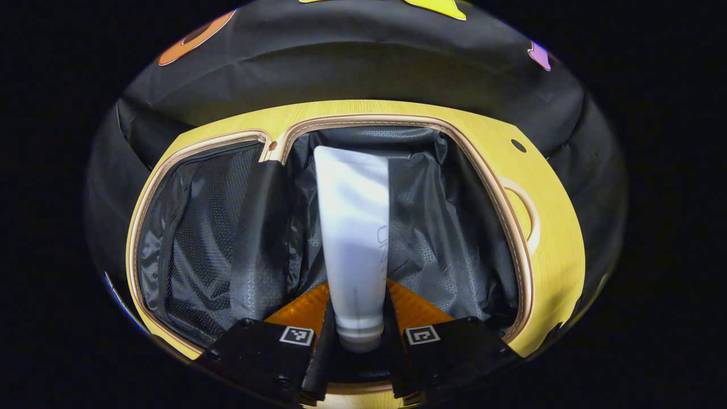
Please give distance of the point at (x=218, y=231) from the point at (x=244, y=151). [centimeters]
Roughly 11.4 cm
How far is the point at (x=397, y=234) from me, looking through this camera? [centimeters]
Roughly 17.8 cm
closer one? the point at (x=406, y=301) / the point at (x=503, y=154)
The point at (x=406, y=301)
Work out how far the point at (x=503, y=154) is from the point at (x=459, y=292). [centimeters]
Roughly 32.9 cm
Check whether the point at (x=244, y=151) lies at a greater depth than the point at (x=211, y=190).
Yes
How far is the point at (x=397, y=234) away from the point at (x=211, y=190)? [centimeters]
Roughly 21.7 cm
